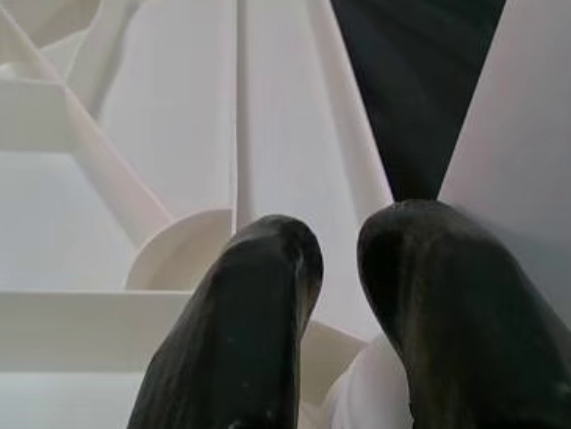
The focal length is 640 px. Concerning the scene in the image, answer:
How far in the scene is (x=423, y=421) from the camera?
7.1 centimetres

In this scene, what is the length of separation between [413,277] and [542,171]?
0.02m

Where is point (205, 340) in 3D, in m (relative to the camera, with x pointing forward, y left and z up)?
(0.066, 0.008, -0.013)

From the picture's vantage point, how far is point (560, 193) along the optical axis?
0.254 feet

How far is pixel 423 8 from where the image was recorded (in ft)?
1.44

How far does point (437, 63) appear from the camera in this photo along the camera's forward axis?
0.36m

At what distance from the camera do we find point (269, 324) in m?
0.07

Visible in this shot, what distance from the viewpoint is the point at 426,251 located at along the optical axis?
0.08 metres

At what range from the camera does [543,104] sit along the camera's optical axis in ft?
0.24

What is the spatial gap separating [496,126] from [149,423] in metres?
0.05

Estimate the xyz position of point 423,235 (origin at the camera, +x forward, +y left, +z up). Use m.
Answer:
(0.081, -0.018, -0.003)

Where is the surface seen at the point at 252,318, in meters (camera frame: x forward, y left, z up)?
(0.068, 0.003, -0.011)

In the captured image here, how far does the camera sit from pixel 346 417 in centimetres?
9.7

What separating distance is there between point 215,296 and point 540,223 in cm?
4.2

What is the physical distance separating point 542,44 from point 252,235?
4.2cm

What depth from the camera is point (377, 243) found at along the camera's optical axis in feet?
0.29

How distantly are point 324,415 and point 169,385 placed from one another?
1.72 inches

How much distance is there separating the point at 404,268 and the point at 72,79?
0.555ft
